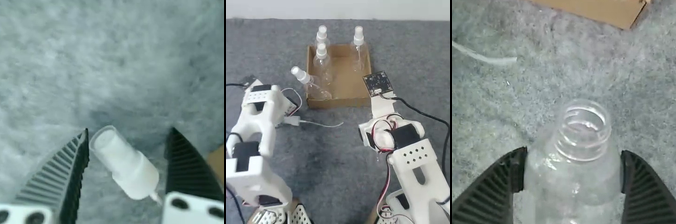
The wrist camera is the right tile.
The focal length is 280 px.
- closer: the surface at 572,151 or the surface at 511,23: the surface at 572,151
- farther item, the surface at 601,73 vs the surface at 531,165: the surface at 601,73
- sensor-to-surface at 543,169 distance: 126 mm
- the surface at 490,25 distance from lens: 216 mm
- the surface at 597,165 camera depth: 128 mm
